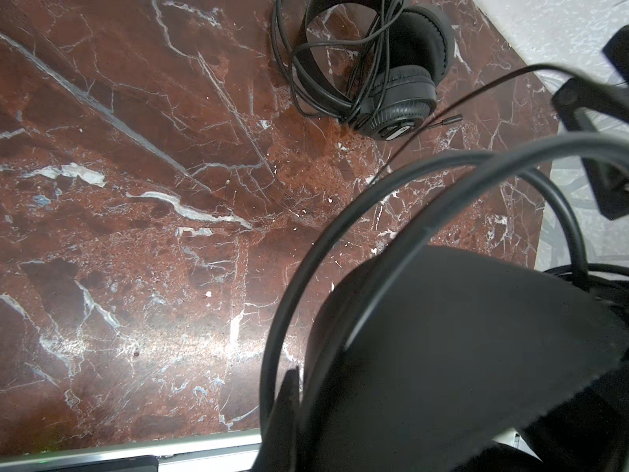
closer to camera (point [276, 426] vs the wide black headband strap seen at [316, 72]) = Point [276, 426].
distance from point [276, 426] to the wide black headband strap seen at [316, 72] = 30.2 cm.
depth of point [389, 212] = 42.4 cm.
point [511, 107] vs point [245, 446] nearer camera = Point [245, 446].
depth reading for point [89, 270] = 24.1 cm.
